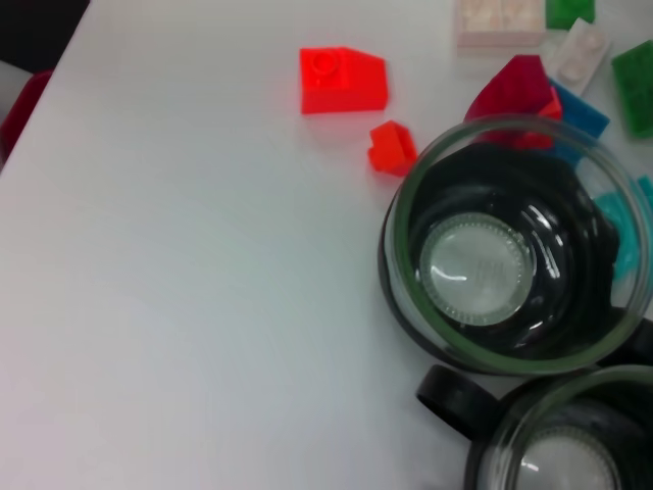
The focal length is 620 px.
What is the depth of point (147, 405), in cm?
20.0
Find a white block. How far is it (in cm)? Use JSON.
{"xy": [572, 66], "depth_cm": 23.6}
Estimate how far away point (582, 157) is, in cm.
19.6
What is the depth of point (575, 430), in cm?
19.7
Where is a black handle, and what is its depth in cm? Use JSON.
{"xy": [445, 392], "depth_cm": 18.3}
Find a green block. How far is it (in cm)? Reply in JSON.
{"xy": [634, 65], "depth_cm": 23.1}
